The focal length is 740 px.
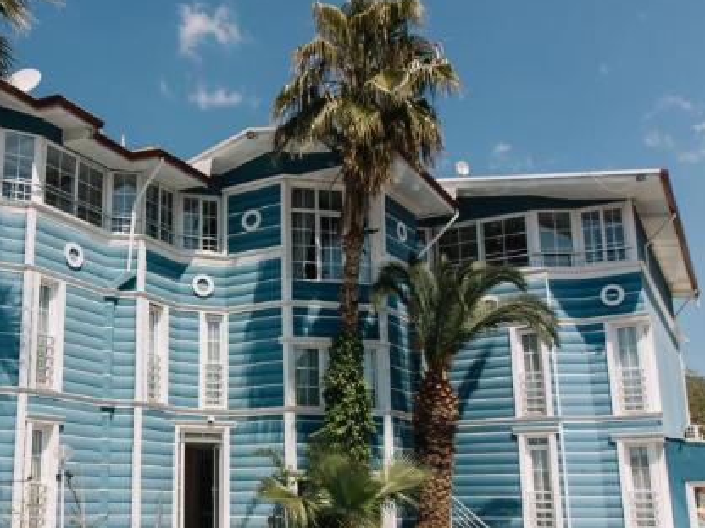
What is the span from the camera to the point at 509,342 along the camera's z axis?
21.0m

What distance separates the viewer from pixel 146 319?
16.8 metres

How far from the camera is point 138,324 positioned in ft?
54.5

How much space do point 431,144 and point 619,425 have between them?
29.1ft

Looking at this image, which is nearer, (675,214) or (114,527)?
(114,527)

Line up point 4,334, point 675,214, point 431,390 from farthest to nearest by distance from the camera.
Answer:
point 675,214 > point 431,390 > point 4,334

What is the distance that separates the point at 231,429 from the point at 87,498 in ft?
13.3

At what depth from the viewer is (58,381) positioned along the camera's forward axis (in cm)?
1461

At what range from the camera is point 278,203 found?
62.7 ft

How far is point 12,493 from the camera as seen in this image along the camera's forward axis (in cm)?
1321

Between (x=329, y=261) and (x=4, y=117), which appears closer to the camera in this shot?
(x=4, y=117)

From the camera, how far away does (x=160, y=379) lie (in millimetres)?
16948

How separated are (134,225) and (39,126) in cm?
304

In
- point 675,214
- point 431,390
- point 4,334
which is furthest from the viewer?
point 675,214

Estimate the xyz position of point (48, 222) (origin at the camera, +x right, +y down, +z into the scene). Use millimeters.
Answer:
(-6557, -890, 15319)

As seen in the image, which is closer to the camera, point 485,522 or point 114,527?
point 114,527

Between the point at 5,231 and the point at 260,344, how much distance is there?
6604mm

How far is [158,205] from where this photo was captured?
18.4 meters

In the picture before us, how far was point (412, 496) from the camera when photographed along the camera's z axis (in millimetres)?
16964

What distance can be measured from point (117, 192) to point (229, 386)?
5.46m

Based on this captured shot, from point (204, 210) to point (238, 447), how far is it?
6.29 metres

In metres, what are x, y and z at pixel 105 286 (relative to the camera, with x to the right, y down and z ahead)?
(-5.65, 0.53, 16.32)

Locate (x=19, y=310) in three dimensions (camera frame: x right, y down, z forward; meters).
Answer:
(-6.85, 0.94, 14.36)
